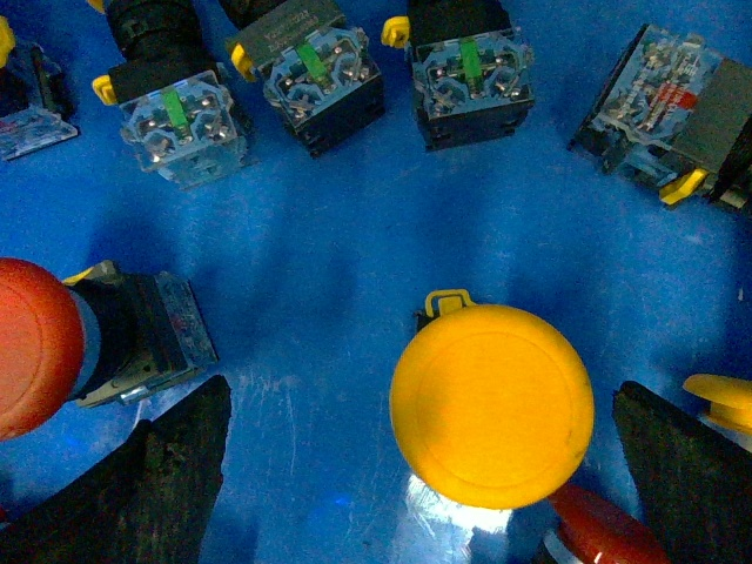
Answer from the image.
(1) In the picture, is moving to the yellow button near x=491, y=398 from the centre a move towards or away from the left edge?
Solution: away from
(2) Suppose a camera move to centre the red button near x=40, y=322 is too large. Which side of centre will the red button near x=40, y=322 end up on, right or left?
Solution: right
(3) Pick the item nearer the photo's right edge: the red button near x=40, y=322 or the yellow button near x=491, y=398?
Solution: the yellow button
